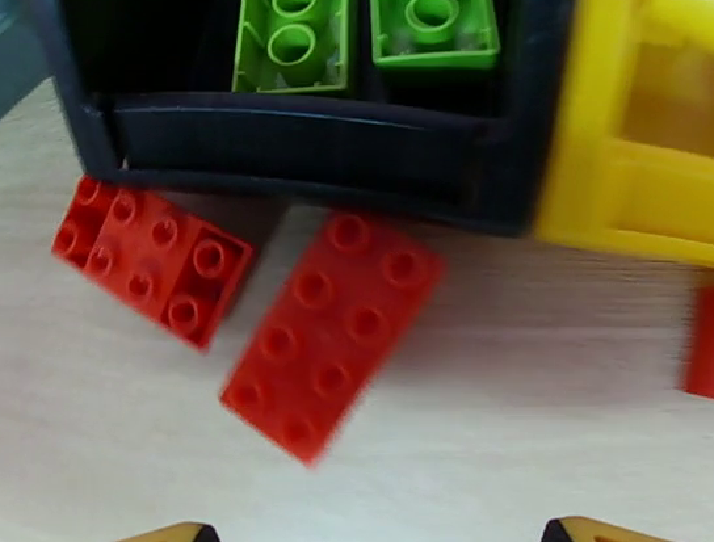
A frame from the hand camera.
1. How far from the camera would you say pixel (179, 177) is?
~13.4cm
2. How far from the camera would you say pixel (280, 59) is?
~14.5cm
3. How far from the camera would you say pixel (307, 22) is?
~14.2cm
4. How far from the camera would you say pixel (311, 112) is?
~11.7cm
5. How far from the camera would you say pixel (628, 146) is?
~10.2cm
